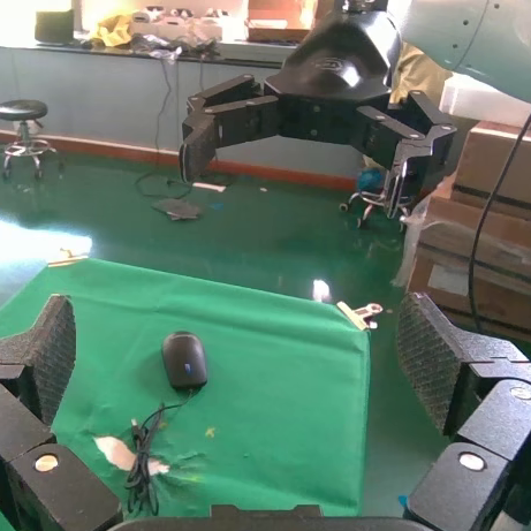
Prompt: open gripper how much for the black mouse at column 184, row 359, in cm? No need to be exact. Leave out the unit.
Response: 6

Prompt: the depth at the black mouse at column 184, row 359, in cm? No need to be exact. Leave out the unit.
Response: 71

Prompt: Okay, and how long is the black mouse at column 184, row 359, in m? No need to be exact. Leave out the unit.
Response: 0.09

